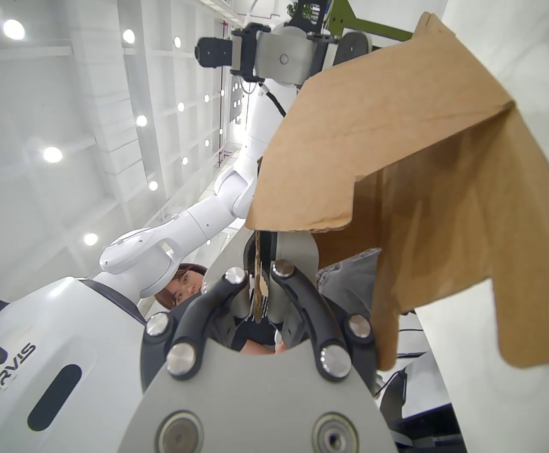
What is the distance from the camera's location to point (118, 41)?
3161 mm

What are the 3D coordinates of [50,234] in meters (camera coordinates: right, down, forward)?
(-3.540, 0.337, 3.098)

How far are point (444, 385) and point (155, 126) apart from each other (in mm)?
5222

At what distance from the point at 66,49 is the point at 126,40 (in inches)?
39.62

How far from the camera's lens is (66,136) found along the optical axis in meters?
3.03

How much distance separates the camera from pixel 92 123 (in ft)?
10.77

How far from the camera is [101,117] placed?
3236mm

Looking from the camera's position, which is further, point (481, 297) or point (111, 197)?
point (111, 197)

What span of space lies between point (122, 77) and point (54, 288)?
4.57 meters

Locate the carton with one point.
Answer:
(386, 128)

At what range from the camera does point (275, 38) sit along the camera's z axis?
17.9 cm

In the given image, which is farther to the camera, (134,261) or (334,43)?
(134,261)

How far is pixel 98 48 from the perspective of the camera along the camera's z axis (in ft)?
9.57

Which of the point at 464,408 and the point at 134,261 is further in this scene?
the point at 134,261

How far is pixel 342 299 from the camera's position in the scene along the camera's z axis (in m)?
0.56

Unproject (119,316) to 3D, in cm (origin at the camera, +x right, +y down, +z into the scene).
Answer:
(-21.8, 15.0, 28.7)

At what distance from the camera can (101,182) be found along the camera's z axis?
3685 millimetres

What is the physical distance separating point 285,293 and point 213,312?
2.7 centimetres
